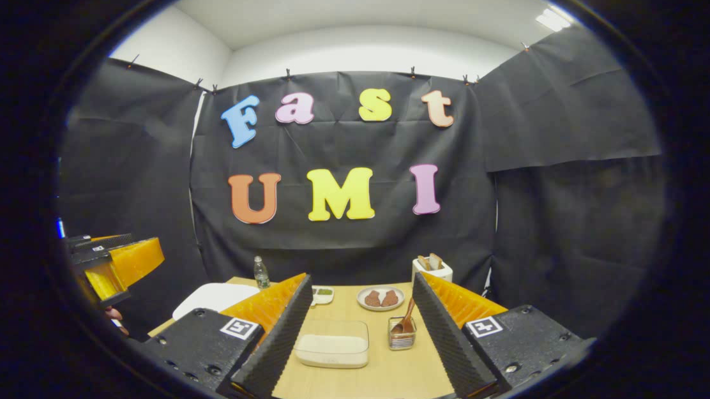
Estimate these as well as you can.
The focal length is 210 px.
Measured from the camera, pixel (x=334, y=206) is 1095 mm away.
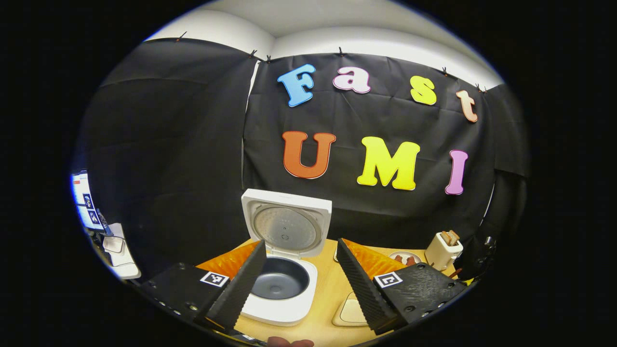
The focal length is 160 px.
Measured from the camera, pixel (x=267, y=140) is 900 mm away.
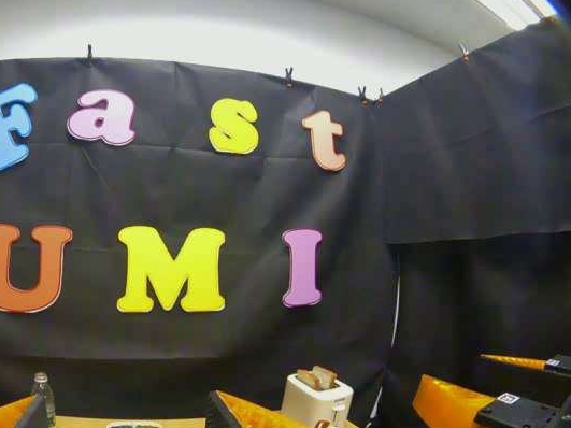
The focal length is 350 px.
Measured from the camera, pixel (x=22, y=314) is 705 mm away.
